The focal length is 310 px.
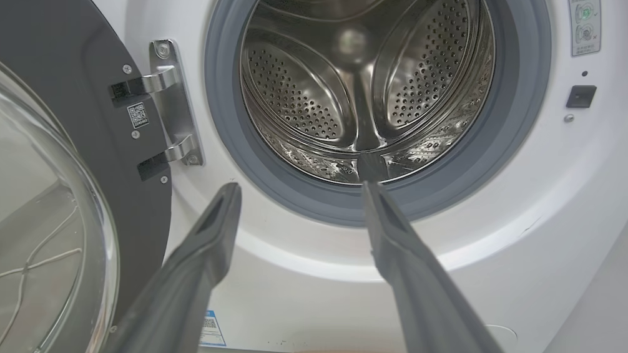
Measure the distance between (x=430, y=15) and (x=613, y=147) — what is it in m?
0.43

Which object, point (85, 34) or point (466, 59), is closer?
point (85, 34)

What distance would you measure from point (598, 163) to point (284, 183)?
340 millimetres

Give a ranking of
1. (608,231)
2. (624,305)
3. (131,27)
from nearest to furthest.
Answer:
(131,27)
(608,231)
(624,305)

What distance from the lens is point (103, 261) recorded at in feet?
0.66

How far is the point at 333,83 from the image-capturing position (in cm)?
67.3

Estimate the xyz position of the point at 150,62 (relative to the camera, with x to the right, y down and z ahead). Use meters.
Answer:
(-0.168, -0.118, 0.310)

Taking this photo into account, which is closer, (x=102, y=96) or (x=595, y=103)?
(x=102, y=96)

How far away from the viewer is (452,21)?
2.029ft

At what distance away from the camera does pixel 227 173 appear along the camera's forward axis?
0.38 meters

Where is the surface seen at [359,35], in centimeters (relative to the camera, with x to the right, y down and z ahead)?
(9.3, -28.7, 62.4)

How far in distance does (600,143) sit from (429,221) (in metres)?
0.19

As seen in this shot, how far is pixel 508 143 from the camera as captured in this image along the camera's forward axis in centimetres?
32.9

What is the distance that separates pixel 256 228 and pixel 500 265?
0.32m

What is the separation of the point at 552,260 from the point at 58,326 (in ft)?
1.73

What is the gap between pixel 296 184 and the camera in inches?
16.03

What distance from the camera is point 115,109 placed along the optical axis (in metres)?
0.26

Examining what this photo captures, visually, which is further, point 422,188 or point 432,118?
point 432,118

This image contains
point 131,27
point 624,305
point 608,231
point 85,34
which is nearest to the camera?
point 85,34

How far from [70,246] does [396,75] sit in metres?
0.63

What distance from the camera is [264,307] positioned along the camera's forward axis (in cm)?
48.7

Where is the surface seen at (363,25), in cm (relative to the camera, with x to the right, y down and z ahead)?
(9.9, -30.4, 61.4)

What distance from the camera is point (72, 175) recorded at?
180 millimetres
